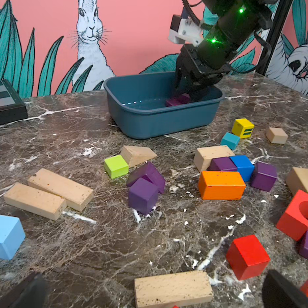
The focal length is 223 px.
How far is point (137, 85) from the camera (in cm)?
53.9
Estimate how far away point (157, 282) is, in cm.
21.6
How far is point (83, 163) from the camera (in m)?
0.360
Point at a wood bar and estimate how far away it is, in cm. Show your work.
Location: (172, 290)
Edges: (134, 296), (210, 284)
Apparent size = √((210 - 134)² + (296 - 284)²) = 77 px
Real size ≈ 7.4 cm
Depth = focal length × real size / apparent size = 223 × 7.4 / 77 = 21.4 cm
